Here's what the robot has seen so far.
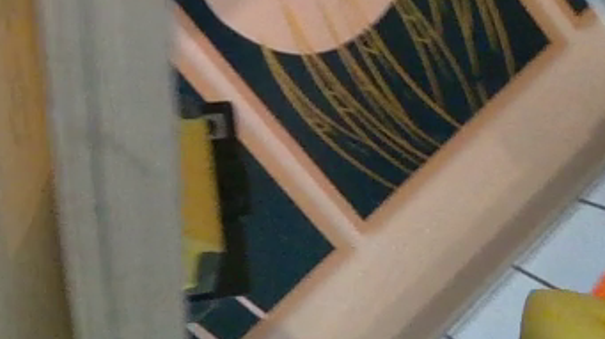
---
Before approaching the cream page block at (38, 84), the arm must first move 0.022 m to the left and 0.044 m up.
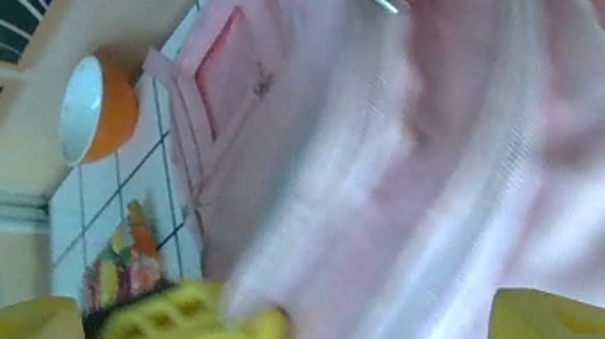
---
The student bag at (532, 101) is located 0.136 m from the end effector's fingertips.
